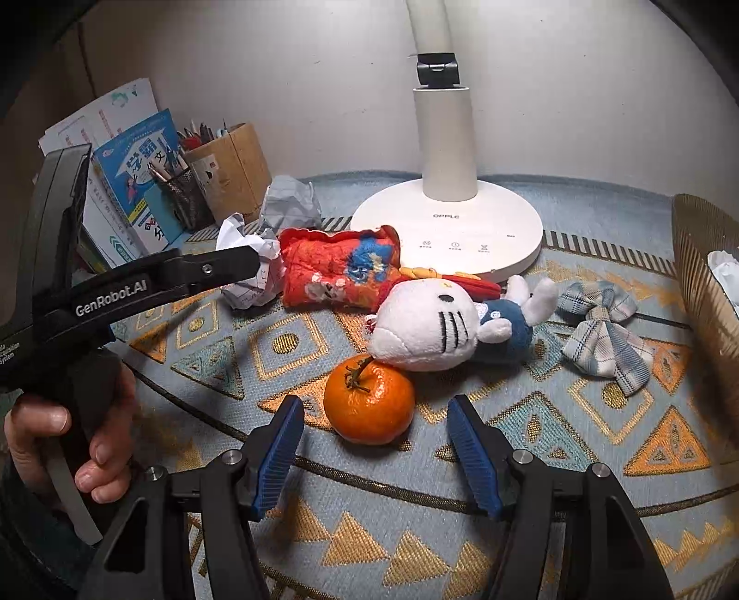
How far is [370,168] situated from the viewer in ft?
0.970

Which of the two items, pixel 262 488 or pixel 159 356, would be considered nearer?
pixel 262 488

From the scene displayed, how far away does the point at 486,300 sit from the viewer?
134 millimetres

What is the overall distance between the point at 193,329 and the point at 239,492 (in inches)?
7.30

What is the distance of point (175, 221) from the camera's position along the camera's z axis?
34.9 cm

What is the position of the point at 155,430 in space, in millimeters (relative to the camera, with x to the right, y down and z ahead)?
(-151, 72, 146)

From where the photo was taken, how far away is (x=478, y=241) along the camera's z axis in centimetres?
17.8

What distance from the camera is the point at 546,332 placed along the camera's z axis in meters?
0.142

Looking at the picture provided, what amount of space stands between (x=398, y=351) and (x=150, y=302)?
0.103m

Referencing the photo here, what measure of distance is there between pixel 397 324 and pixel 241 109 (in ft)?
1.204

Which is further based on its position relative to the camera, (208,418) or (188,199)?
(188,199)

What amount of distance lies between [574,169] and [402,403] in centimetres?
29.2

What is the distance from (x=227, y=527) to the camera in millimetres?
47

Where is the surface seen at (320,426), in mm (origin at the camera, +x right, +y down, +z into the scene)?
(-26, 50, 134)

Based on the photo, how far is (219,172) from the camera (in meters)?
0.251

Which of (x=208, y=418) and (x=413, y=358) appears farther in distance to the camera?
(x=208, y=418)

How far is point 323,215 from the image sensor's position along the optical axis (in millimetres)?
275

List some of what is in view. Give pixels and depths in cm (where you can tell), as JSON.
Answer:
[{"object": "white plush cat", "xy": [430, 330], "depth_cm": 10.9}, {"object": "ribbed brown basket", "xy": [698, 259]}, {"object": "orange mandarin", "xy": [370, 404], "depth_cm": 10.6}, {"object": "blue plaid bow", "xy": [601, 335], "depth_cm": 11.8}, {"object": "flattened red fabric pouch", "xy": [340, 270], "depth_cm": 16.8}]
